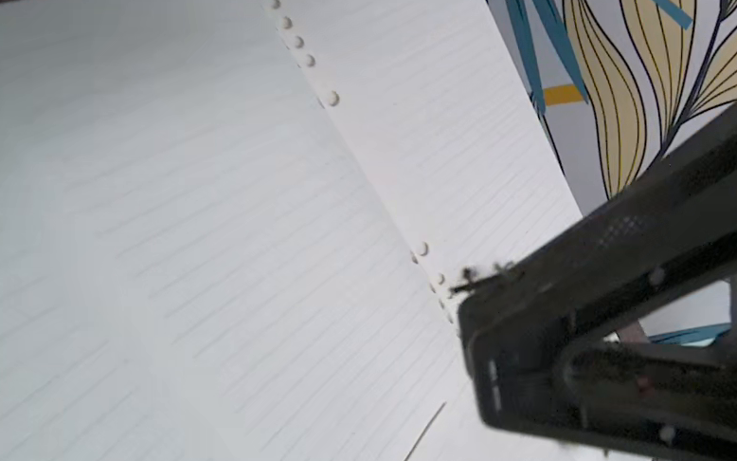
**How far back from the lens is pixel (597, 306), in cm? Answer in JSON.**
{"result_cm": 10.3}

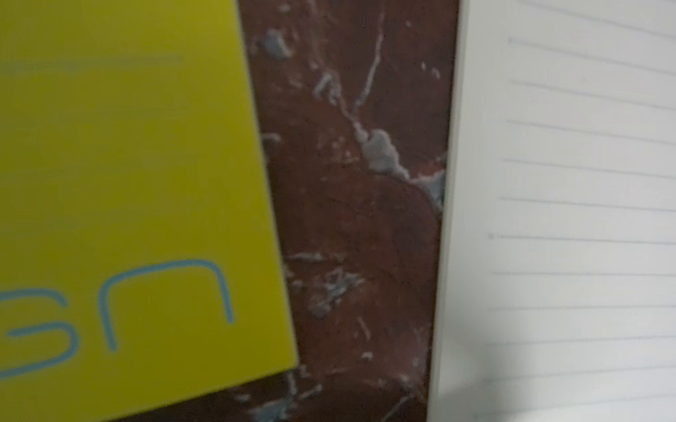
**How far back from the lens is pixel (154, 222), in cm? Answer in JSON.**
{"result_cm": 9.0}

